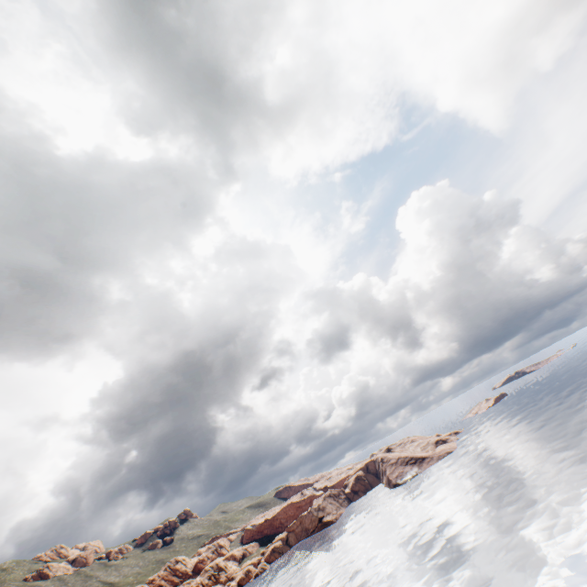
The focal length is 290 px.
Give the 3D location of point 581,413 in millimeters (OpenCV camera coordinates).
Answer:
(74028, 30815, 75562)

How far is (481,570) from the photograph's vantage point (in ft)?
129

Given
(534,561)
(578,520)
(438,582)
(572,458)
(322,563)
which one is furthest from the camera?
(322,563)

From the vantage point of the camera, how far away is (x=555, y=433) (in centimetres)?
7225

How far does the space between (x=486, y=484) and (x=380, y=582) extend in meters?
32.6

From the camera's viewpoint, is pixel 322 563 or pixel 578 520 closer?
pixel 578 520

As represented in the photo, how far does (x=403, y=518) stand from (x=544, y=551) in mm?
45876

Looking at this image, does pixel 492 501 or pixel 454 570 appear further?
pixel 492 501

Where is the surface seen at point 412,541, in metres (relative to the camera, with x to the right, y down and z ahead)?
(23.94, 50.01, 59.16)

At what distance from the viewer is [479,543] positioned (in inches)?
1794

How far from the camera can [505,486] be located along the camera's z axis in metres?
59.4

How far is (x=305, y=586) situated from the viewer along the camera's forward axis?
2653 inches

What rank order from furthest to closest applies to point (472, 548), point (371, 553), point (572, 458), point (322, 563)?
point (322, 563) > point (371, 553) > point (572, 458) > point (472, 548)

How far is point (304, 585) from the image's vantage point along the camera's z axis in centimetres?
6856

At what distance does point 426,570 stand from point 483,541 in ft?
33.4

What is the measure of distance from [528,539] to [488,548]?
6100 millimetres

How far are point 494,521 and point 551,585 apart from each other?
20.6 metres

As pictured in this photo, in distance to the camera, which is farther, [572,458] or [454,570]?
[572,458]

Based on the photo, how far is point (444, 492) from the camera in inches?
2975

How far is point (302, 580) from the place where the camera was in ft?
238

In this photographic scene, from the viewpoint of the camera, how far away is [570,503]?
42.6 m

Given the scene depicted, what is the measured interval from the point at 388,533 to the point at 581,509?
146 feet

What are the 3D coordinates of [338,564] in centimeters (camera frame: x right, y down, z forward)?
(1068, 6377, 6906)
